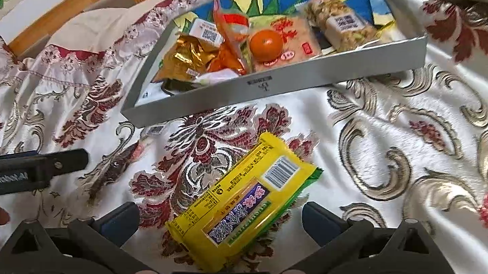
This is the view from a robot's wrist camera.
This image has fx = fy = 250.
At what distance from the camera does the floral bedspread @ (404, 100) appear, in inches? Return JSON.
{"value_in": 7.7}
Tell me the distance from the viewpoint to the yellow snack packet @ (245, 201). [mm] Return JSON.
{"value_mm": 173}
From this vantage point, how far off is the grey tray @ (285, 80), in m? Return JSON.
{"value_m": 0.222}
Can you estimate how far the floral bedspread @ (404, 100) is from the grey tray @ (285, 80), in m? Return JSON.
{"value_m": 0.121}
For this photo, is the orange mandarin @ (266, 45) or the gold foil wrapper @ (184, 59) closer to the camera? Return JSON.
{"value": "orange mandarin"}
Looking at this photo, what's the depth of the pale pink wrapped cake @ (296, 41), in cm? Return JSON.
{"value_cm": 24.5}
